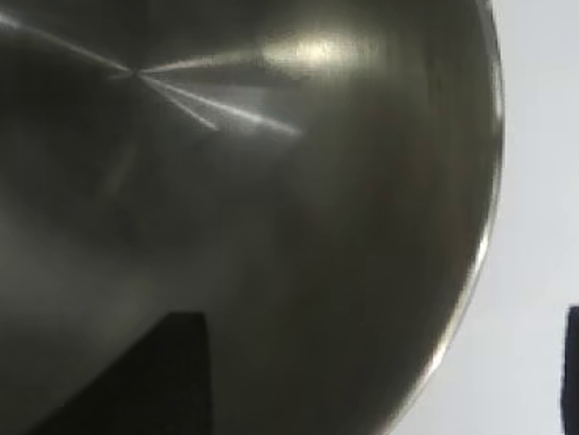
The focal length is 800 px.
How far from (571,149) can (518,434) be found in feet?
0.332

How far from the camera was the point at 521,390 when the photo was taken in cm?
27.8

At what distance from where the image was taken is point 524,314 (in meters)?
0.275

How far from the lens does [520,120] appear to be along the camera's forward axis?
26.1 cm

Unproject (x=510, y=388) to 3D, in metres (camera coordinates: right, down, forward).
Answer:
(0.077, 0.059, 0.279)

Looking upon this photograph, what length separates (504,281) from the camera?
0.897 ft

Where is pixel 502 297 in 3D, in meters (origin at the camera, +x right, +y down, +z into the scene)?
(0.074, 0.028, 0.274)

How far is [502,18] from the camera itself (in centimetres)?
25.5

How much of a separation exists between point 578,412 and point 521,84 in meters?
0.167

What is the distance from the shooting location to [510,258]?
27.1 cm

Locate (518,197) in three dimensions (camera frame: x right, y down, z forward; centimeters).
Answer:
(7.7, -0.7, 26.7)

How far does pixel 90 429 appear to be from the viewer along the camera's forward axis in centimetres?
8.9

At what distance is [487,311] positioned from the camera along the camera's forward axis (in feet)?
0.906

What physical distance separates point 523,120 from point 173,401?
190 mm

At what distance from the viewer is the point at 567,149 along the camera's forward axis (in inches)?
10.32
